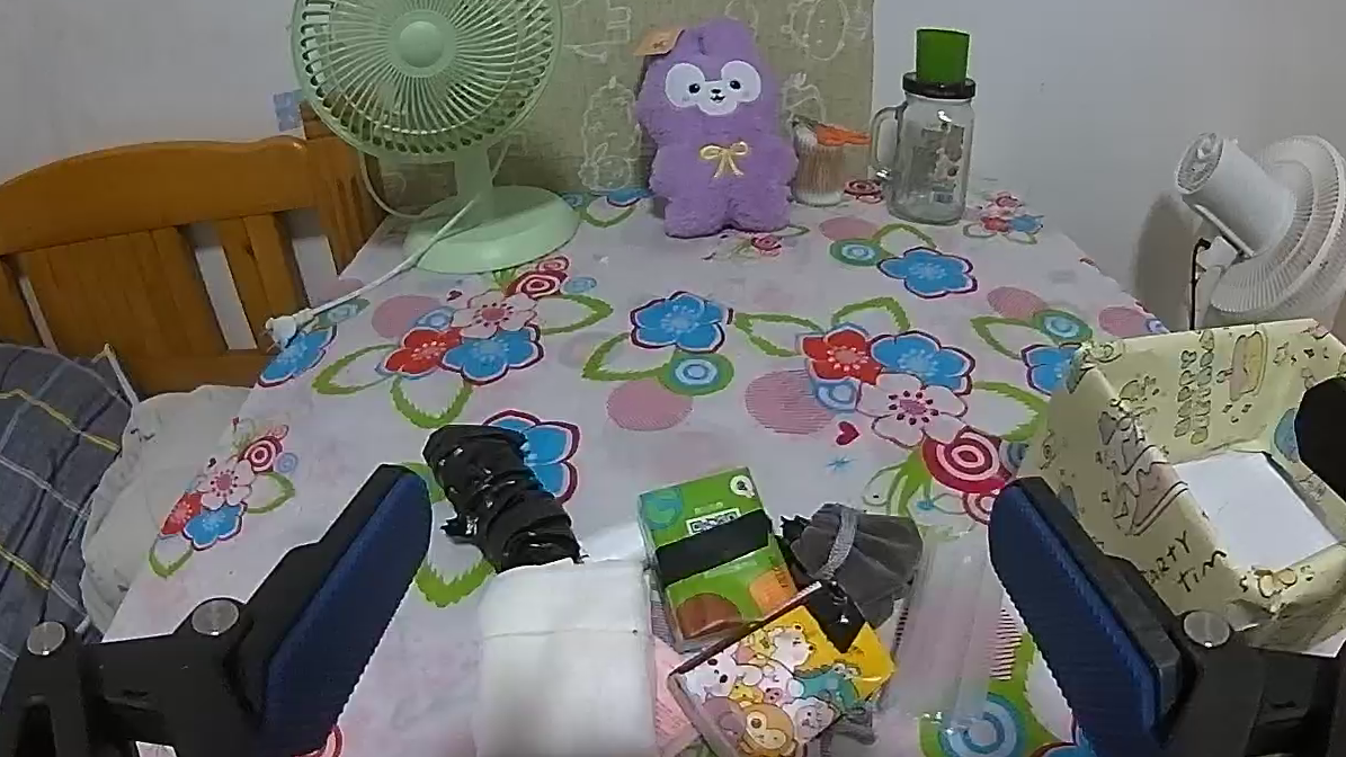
> One person says the green packet at (710, 549) is left of the green fan at (429, 51) in the camera view; another says right. Which word did the mistaken person use: right or left?
left
> If a vertical line swept across the image from right to left, which would it hit last: the green fan at (429, 51) or the purple plush at (716, 131)?
the green fan
